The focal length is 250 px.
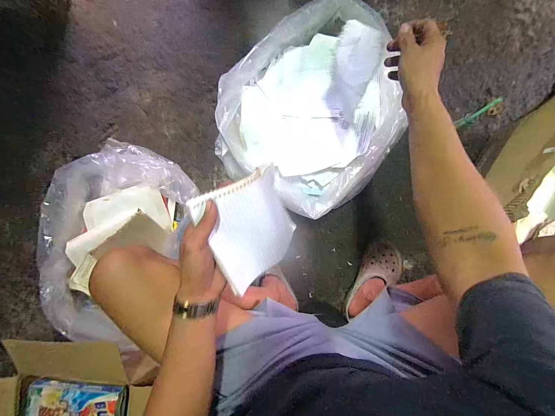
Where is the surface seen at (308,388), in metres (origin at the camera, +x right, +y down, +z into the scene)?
(0.045, 0.265, 0.370)

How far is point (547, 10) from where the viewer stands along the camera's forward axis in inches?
29.23

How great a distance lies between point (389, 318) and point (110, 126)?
105.3cm

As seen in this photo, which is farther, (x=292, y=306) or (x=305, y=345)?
(x=292, y=306)

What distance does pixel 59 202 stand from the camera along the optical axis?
749 millimetres

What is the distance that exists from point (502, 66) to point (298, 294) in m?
0.93

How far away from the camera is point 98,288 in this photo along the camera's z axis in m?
0.40

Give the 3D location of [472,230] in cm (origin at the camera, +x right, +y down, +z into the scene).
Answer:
(22.8, 2.7, 29.4)

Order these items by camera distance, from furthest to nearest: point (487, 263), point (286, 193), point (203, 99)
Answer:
point (203, 99) → point (286, 193) → point (487, 263)

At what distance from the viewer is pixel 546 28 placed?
0.75 m

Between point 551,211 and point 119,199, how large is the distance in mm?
1198

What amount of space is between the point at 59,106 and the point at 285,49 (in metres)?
0.85

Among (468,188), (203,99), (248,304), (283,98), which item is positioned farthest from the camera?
(203,99)

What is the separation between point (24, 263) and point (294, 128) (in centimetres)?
101.4

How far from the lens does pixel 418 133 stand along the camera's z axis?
35.4 centimetres

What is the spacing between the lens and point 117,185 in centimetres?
82.8

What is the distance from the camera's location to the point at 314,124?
2.398 feet

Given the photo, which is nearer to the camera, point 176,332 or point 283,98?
point 176,332

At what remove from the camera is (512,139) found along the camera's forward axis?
57.6 centimetres

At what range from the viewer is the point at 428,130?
0.34 meters

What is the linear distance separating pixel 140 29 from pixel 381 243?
3.761 ft

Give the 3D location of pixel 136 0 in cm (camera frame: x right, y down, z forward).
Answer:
(-52.1, -77.1, 93.4)

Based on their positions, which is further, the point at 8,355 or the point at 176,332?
the point at 8,355
